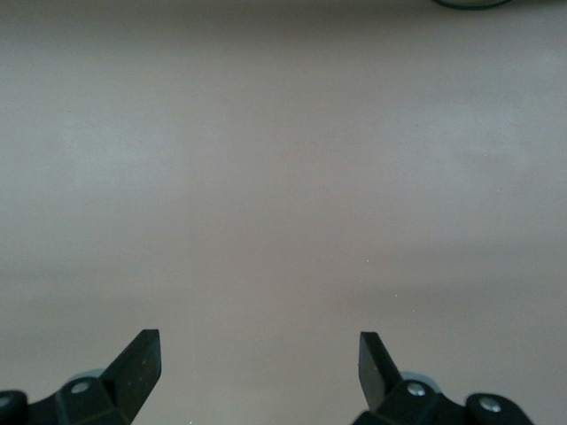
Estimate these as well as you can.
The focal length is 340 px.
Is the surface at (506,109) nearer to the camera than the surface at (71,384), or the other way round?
The surface at (71,384) is closer to the camera.
